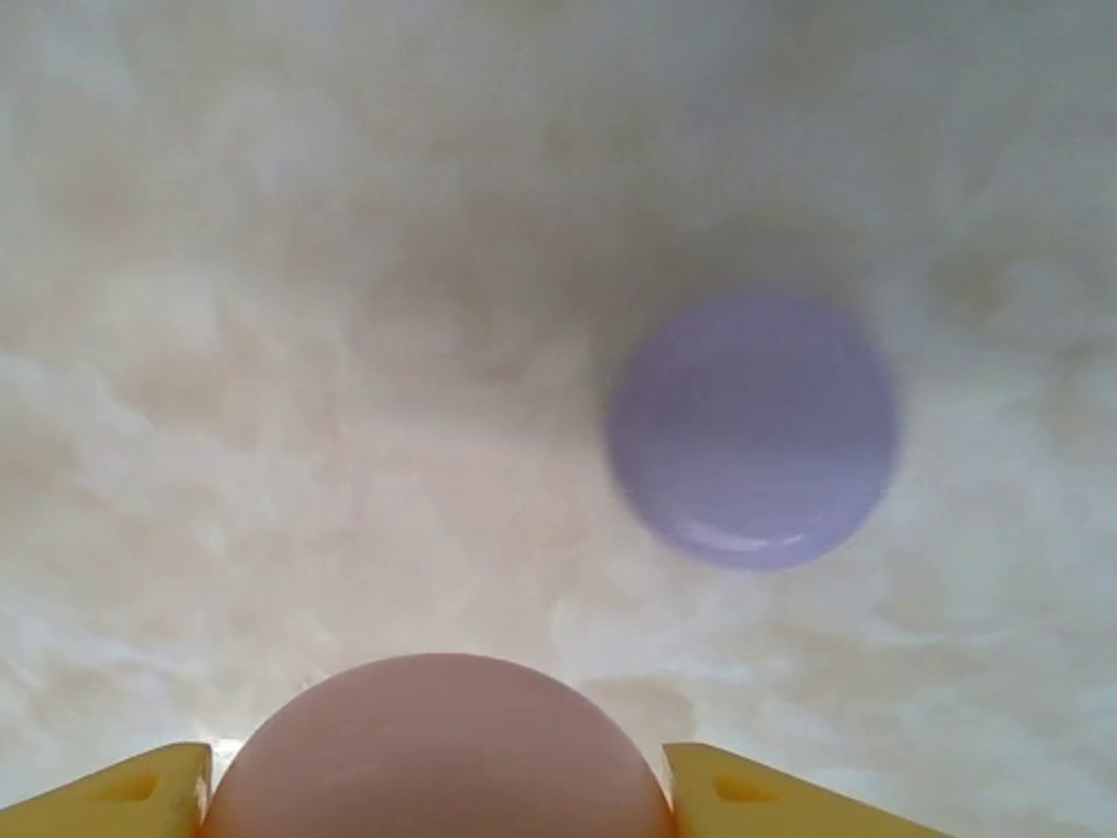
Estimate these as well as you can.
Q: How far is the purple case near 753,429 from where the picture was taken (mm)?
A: ~144 millimetres
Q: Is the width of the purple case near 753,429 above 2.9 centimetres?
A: Yes
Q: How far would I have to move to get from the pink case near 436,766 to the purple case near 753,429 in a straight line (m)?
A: ~0.091 metres
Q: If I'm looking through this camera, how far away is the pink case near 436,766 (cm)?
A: ~7.8 centimetres
